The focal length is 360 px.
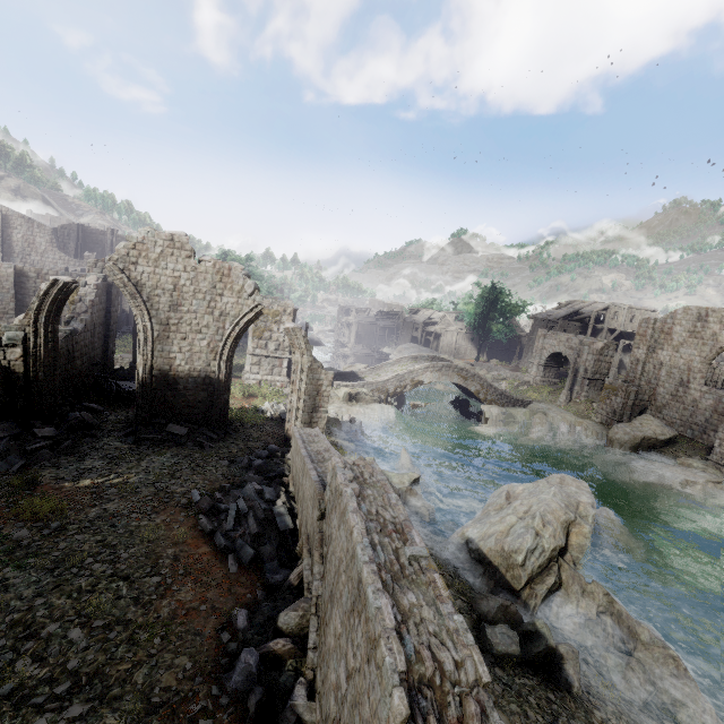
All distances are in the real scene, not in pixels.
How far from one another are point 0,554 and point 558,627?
13114 mm

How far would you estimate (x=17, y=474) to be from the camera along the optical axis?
10023 mm

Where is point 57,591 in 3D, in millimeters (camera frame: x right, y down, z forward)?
(-5336, 4009, 6336)

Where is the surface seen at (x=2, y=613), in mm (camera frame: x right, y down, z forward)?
(-5744, 4025, 5789)

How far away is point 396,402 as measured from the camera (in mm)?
31516

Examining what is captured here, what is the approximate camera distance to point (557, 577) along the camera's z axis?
33.1 feet

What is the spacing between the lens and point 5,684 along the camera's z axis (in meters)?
4.71

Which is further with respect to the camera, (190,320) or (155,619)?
(190,320)

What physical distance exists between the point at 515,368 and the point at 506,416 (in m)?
22.8

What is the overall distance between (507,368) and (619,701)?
48.5 m

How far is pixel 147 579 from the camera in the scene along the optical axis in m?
6.86

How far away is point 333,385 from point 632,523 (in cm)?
2115

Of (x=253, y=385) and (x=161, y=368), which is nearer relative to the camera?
(x=161, y=368)

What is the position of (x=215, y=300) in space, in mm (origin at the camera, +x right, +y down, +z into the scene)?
(-5681, -2391, 14039)

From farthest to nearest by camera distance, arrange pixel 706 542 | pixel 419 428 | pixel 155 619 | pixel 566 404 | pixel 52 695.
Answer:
pixel 566 404
pixel 419 428
pixel 706 542
pixel 155 619
pixel 52 695

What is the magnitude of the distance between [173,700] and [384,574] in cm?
370

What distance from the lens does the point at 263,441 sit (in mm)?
15695

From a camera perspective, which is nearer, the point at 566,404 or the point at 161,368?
the point at 161,368

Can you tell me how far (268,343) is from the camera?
25.3 metres

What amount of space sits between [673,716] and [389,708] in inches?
390

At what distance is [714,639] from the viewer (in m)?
11.5

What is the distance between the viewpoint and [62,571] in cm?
677

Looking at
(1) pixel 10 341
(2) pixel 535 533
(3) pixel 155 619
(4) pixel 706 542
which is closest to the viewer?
(3) pixel 155 619
